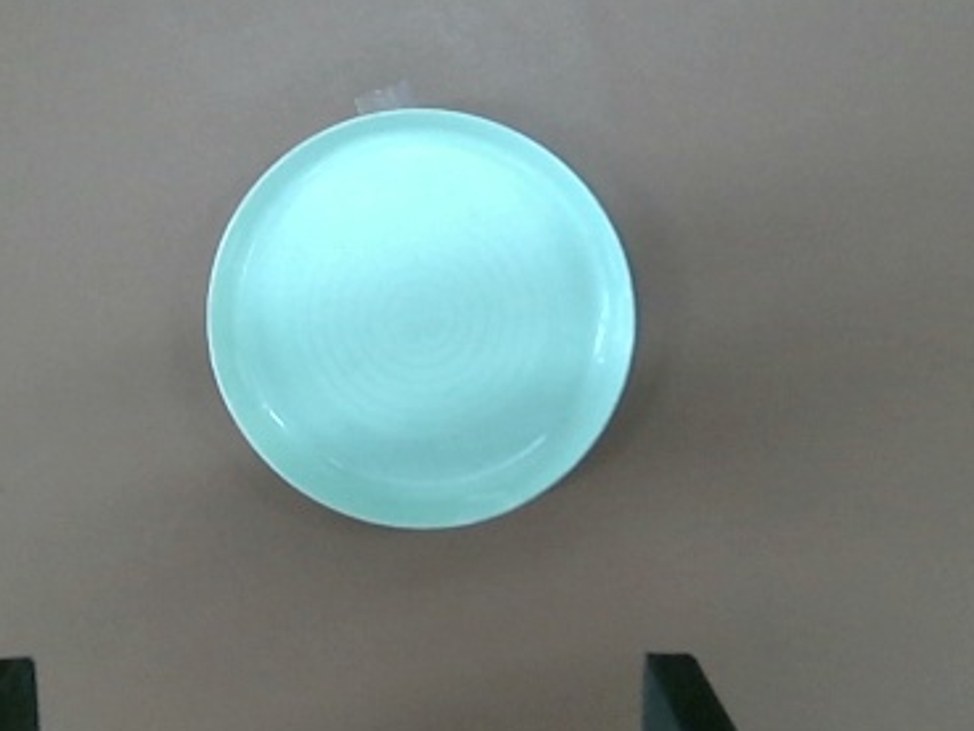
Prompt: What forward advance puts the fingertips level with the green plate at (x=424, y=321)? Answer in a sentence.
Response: The forward distance from the fingertips along the gripper's axis to the green plate at (x=424, y=321) is 29.5 centimeters.

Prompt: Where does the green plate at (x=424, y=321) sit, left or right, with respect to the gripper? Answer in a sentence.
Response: The green plate at (x=424, y=321) lies to the gripper's right.

